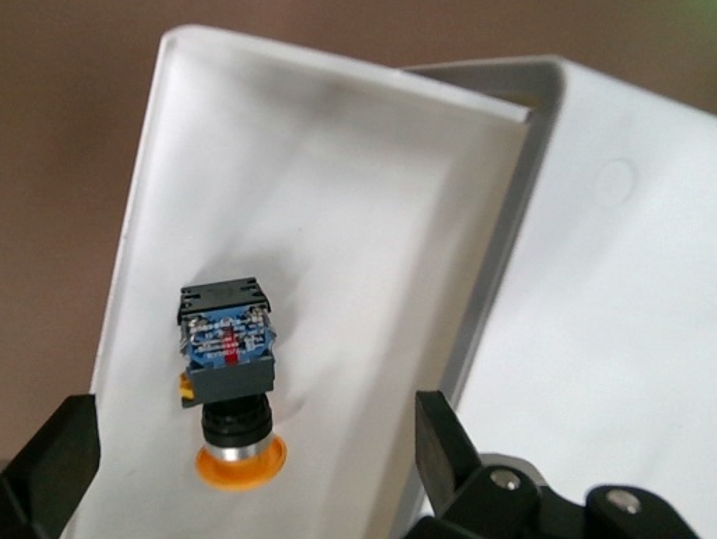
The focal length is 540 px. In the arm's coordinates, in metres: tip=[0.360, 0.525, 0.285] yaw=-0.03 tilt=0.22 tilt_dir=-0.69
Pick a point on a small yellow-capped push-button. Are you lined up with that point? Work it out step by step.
Small yellow-capped push-button: pixel (226, 383)
Going straight down, the gripper lands at: (243, 338)
Error right in the picture ≈ -0.007 m
Error up in the picture ≈ -0.015 m
Picture right, in the arm's axes = (cos(yaw), sin(yaw)) = (cos(-0.03), sin(-0.03)) = (1.000, -0.030)
Picture up, in the arm's axes = (-sin(yaw), cos(yaw)) = (0.030, 1.000)
Move = error right × picture right + error up × picture up = -0.007 × (1.000, -0.030) + (-0.015) × (0.030, 1.000) = (-0.007, -0.015) m
Goal = tip + move = (0.360, 0.525) + (-0.007, -0.015) = (0.353, 0.510) m
Distance to move = √((-0.007)² + (-0.015)²) = 0.017 m
Lined up (within 0.02 m)? 0.017 < 0.02, so yes
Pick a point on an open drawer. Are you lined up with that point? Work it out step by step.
Open drawer: pixel (317, 204)
Going straight down, the gripper lands at: (243, 338)
Error right in the picture ≈ 0.035 m
Error up in the picture ≈ 0.044 m
Picture right, in the arm's axes = (cos(yaw), sin(yaw)) = (cos(-0.03), sin(-0.03)) = (1.000, -0.030)
Picture up, in the arm's axes = (-sin(yaw), cos(yaw)) = (0.030, 1.000)
Move = error right × picture right + error up × picture up = 0.035 × (1.000, -0.030) + 0.044 × (0.030, 1.000) = (0.036, 0.043) m
Goal = tip + move = (0.360, 0.525) + (0.036, 0.043) = (0.396, 0.568) m
Distance to move = √(0.036² + 0.043²) = 0.056 m
Lined up (within 0.02 m)? 0.056 ≥ 0.02, so no
